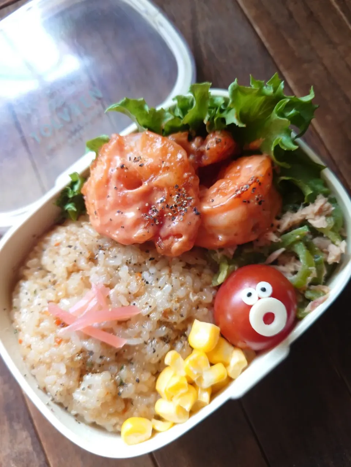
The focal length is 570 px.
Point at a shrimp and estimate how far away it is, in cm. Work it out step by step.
Location: (144, 192)
Opposite edges: (104, 145), (191, 248)
Apparent span = sqrt((191 - 104)^2 + (248 - 145)^2) = 135 px
Physical span ≈ 4.8 cm
Distance = focal length * physical span / apparent span = 570 * 4.8 / 135 = 20.3 cm
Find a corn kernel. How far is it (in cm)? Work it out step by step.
Location: (171, 411)
Opposite edges: (154, 404), (188, 418)
Apparent span = sqrt((188 - 154)^2 + (418 - 404)^2) = 37 px
Physical span ≈ 1.2 cm
Distance = focal length * physical span / apparent span = 570 * 1.2 / 37 = 18.5 cm
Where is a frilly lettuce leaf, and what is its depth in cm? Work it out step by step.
Location: (231, 114)
Opposite edges: (106, 110), (312, 116)
Apparent span = sqrt((312 - 106)^2 + (116 - 110)^2) = 206 px
Physical span ≈ 7.4 cm
Distance = focal length * physical span / apparent span = 570 * 7.4 / 206 = 20.5 cm
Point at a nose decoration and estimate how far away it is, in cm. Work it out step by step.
Location: (263, 311)
Opposite edges: (263, 335), (272, 297)
Apparent span = sqrt((272 - 263)^2 + (335 - 297)^2) = 39 px
Physical span ≈ 1.3 cm
Distance = focal length * physical span / apparent span = 570 * 1.3 / 39 = 19.0 cm
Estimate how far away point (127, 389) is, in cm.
20.0
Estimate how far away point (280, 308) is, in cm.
18.9
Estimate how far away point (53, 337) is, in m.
0.204
